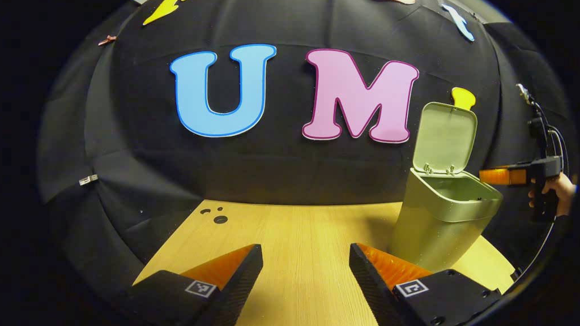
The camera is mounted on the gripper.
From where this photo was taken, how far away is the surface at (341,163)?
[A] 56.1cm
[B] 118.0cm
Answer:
[A] 56.1cm
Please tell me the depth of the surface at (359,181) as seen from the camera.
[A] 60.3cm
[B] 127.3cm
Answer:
[A] 60.3cm
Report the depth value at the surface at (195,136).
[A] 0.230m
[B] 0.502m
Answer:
[B] 0.502m
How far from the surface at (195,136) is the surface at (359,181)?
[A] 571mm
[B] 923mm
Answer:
[A] 571mm
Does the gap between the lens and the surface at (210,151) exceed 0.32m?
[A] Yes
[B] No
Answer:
[A] Yes
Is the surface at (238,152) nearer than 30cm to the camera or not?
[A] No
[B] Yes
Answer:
[A] No
